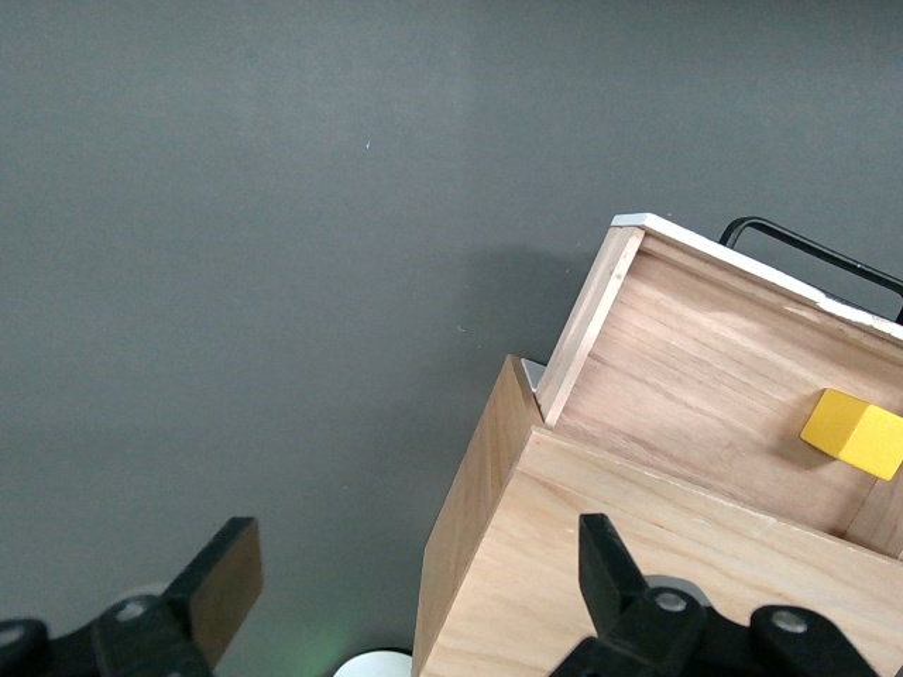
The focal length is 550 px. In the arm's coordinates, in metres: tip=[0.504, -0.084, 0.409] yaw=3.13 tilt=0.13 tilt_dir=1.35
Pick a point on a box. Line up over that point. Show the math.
Box: pixel (706, 547)
Going straight down, the gripper lands at: (456, 319)
Error right in the picture ≈ 0.183 m
Error up in the picture ≈ -0.133 m
Picture right, in the arm's axes = (cos(yaw), sin(yaw)) = (cos(3.13), sin(3.13)) = (-1.000, 0.012)
Picture up, in the arm's axes = (-sin(yaw), cos(yaw)) = (-0.012, -1.000)
Move = error right * picture right + error up * picture up = 0.183 * (-1.000, 0.012) + (-0.133) * (-0.012, -1.000) = (-0.181, 0.135) m
New position = tip + move = (0.504, -0.084) + (-0.181, 0.135) = (0.323, 0.051) m
Length of the move = sqrt((-0.181)^2 + 0.135^2) = 0.226 m
Lined up before the move (within 0.02 m)? 0.226 >= 0.02, so no
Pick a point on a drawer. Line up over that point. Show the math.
Drawer: pixel (706, 354)
Going straight down, the gripper lands at: (456, 319)
Error right in the picture ≈ 0.200 m
Error up in the picture ≈ -0.007 m
Picture right, in the arm's axes = (cos(yaw), sin(yaw)) = (cos(3.13), sin(3.13)) = (-1.000, 0.012)
Picture up, in the arm's axes = (-sin(yaw), cos(yaw)) = (-0.012, -1.000)
Move = error right * picture right + error up * picture up = 0.200 * (-1.000, 0.012) + (-0.007) * (-0.012, -1.000) = (-0.200, 0.009) m
New position = tip + move = (0.504, -0.084) + (-0.200, 0.009) = (0.304, -0.075) m
Length of the move = sqrt((-0.200)^2 + 0.009^2) = 0.200 m
Lined up before the move (within 0.02 m)? 0.200 >= 0.02, so no
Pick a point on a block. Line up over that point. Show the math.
Block: pixel (854, 433)
Going straight down, the gripper lands at: (456, 319)
Error right in the picture ≈ 0.298 m
Error up in the picture ≈ -0.059 m
Picture right, in the arm's axes = (cos(yaw), sin(yaw)) = (cos(3.13), sin(3.13)) = (-1.000, 0.012)
Picture up, in the arm's axes = (-sin(yaw), cos(yaw)) = (-0.012, -1.000)
Move = error right * picture right + error up * picture up = 0.298 * (-1.000, 0.012) + (-0.059) * (-0.012, -1.000) = (-0.297, 0.063) m
New position = tip + move = (0.504, -0.084) + (-0.297, 0.063) = (0.207, -0.021) m
Length of the move = sqrt((-0.297)^2 + 0.063^2) = 0.304 m
Lined up before the move (within 0.02 m)? 0.304 >= 0.02, so no
